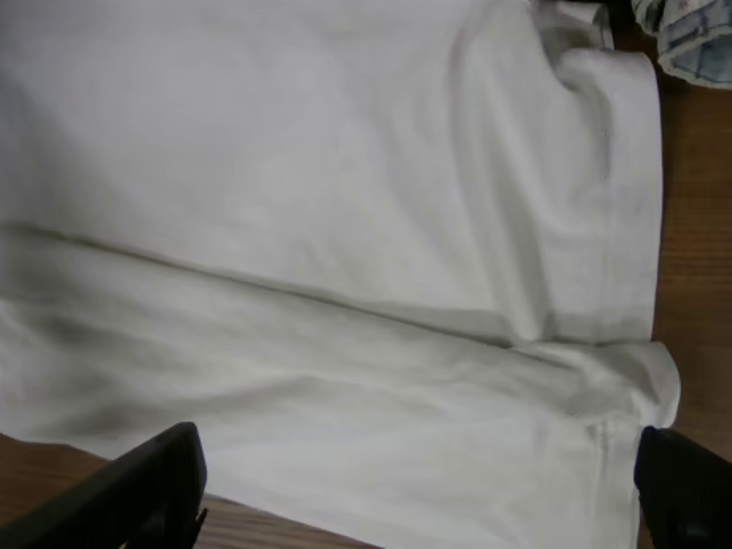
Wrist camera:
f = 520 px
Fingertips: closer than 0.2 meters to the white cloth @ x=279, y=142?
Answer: no
